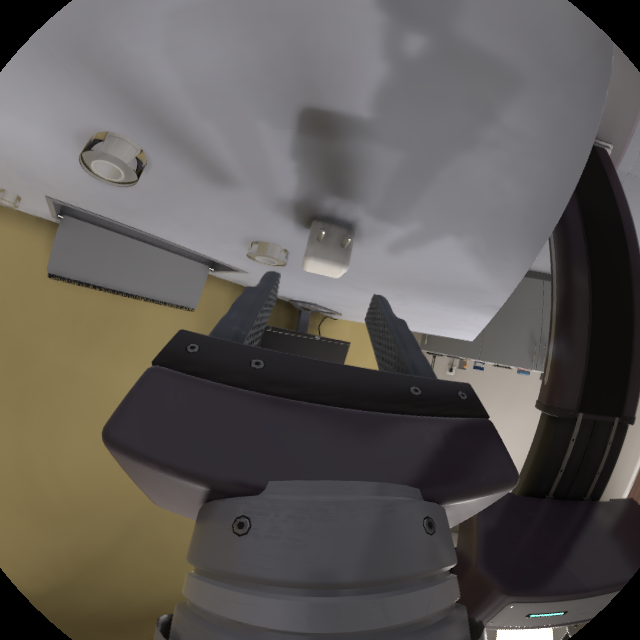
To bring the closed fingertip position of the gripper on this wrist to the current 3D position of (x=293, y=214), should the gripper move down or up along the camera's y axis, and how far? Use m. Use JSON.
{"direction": "up", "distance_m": 0.068}

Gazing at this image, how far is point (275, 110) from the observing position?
0.254ft

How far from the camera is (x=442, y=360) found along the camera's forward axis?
85.06 inches

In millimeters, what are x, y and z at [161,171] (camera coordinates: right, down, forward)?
(-116, -109, 129)

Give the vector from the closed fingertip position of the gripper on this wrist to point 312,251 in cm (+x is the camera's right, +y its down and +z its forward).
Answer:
(-0.9, -3.4, -0.8)

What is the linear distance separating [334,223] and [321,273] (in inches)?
1.70

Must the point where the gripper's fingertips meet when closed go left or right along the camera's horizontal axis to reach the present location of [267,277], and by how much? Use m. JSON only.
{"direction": "left", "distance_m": 0.039}

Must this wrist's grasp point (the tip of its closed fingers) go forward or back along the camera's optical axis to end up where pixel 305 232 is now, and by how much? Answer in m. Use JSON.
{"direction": "forward", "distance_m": 0.033}

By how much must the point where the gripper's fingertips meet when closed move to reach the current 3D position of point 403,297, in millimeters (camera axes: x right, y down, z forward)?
(138, -21, 212)

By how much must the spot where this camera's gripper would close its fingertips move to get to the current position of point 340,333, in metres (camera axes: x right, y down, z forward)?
(0.101, 0.086, 1.056)

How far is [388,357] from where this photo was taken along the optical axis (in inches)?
5.05

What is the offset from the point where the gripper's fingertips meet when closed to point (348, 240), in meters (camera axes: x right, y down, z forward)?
(0.017, -0.038, -0.022)

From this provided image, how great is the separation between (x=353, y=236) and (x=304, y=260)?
0.04 m

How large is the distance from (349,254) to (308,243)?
3.2 centimetres

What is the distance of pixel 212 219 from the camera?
0.714ft

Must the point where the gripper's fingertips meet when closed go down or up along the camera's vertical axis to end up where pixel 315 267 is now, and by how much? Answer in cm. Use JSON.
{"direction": "up", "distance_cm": 2.3}

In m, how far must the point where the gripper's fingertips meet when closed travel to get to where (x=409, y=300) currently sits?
0.27

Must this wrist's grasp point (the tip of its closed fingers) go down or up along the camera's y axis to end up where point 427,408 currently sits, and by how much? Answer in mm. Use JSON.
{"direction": "down", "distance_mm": 44}

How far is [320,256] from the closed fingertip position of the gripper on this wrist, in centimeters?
3.1

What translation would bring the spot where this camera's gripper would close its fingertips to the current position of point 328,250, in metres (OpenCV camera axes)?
(0.003, -0.035, -0.007)
